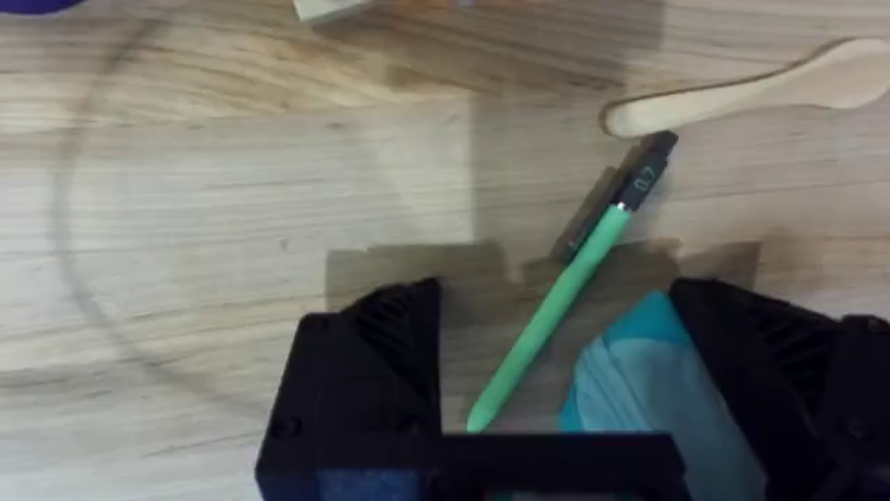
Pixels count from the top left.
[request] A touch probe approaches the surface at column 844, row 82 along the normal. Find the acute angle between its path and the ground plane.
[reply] 88°
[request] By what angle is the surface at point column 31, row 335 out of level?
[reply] 0°
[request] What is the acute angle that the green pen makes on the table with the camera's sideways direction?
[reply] 59°
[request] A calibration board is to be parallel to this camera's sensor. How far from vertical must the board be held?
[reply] 75°
